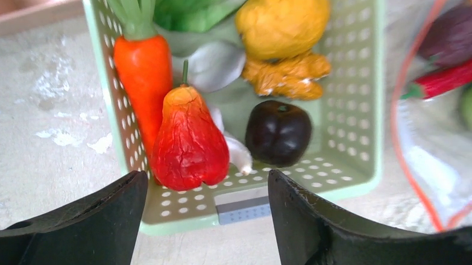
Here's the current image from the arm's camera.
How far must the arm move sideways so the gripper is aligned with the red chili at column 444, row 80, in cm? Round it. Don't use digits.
Twenty-five centimetres right
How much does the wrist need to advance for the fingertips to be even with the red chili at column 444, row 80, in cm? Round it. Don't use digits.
Fourteen centimetres
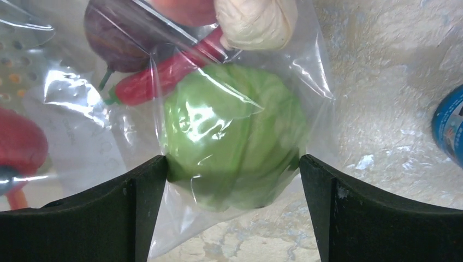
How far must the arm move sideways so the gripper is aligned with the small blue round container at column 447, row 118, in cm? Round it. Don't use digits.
Thirteen centimetres right
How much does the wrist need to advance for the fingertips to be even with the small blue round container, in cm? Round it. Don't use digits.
Two centimetres
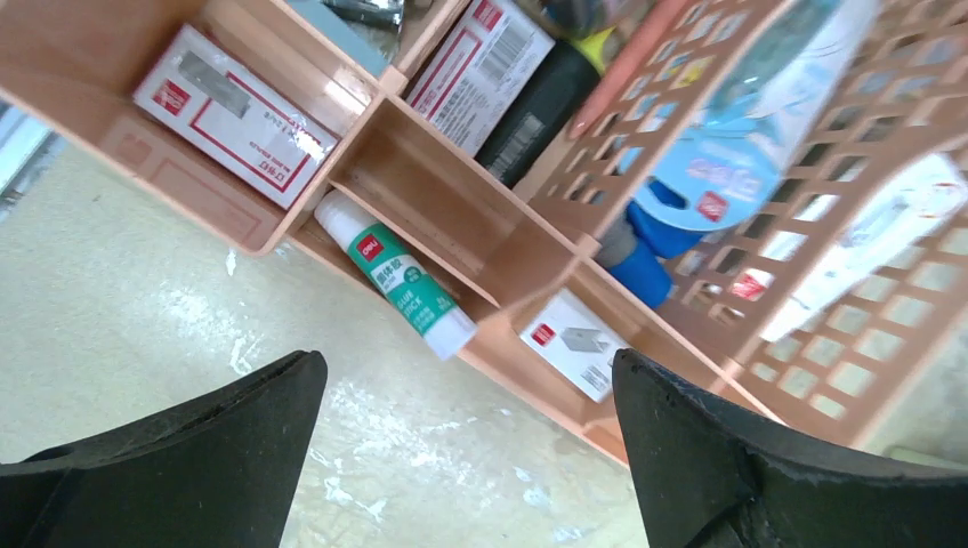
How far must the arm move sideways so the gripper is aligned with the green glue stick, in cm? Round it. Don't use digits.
Four centimetres left
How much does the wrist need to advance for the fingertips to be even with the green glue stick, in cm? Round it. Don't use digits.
Six centimetres
